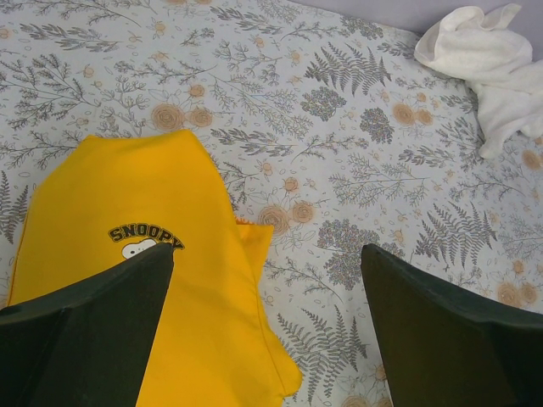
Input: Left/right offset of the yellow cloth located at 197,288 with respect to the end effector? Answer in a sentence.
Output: The horizontal offset in the image from the tool tip to the yellow cloth located at 197,288 is 6.3 centimeters to the left.
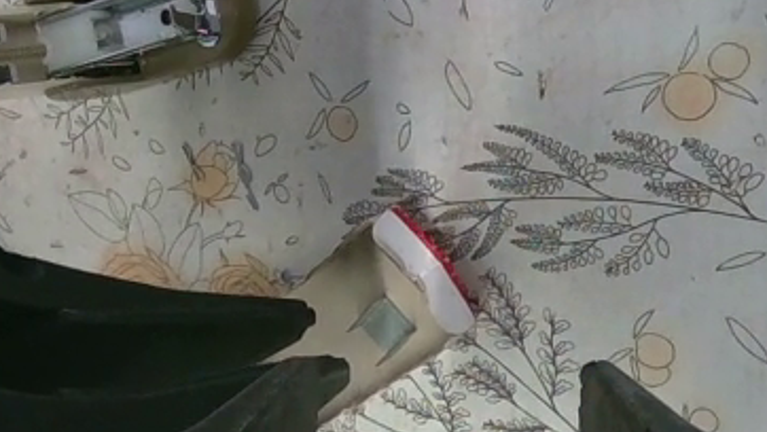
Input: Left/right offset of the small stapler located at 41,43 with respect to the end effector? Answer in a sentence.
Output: The horizontal offset in the image from the tool tip to the small stapler located at 41,43 is 11.3 centimeters to the left.
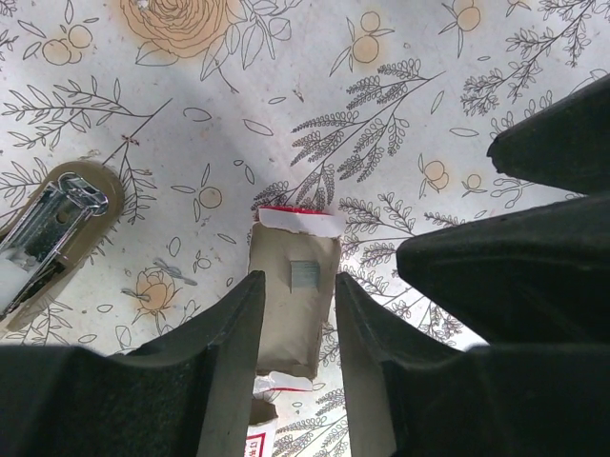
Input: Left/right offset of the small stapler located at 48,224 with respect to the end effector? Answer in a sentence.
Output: The horizontal offset in the image from the tool tip to the small stapler located at 48,224 is 8.9 centimeters to the left.
